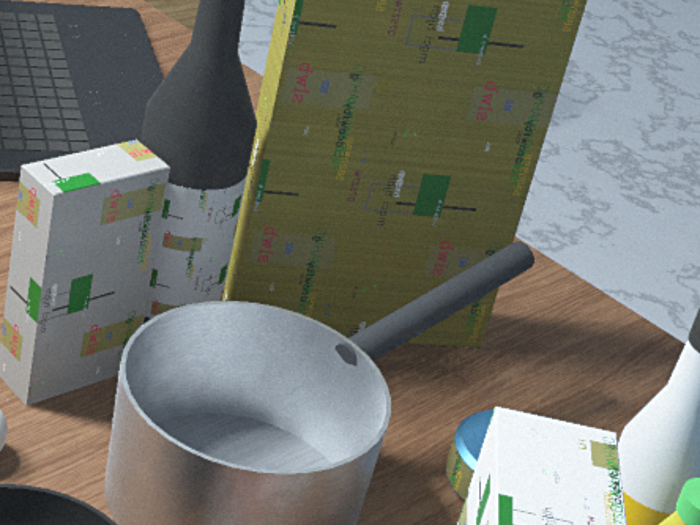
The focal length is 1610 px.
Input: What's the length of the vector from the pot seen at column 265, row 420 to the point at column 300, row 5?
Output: 11.2 in.
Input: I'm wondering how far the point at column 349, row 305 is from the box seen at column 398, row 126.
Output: 6.0 in.
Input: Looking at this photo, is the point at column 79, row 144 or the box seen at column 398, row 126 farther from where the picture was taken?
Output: The point at column 79, row 144.
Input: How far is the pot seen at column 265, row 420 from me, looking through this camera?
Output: 43.7 in.
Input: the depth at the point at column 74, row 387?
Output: 43.3 in.
